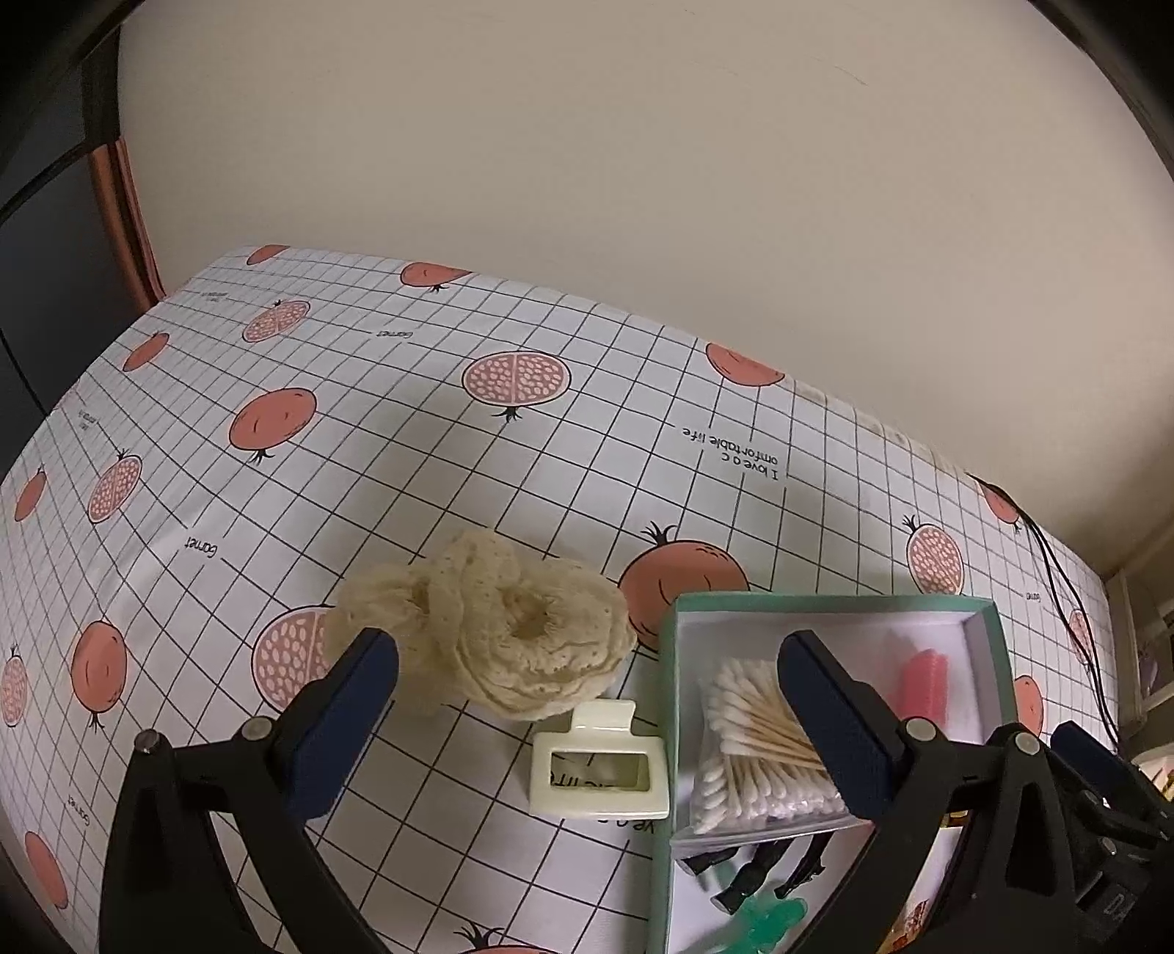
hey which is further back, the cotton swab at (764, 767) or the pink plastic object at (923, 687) the pink plastic object
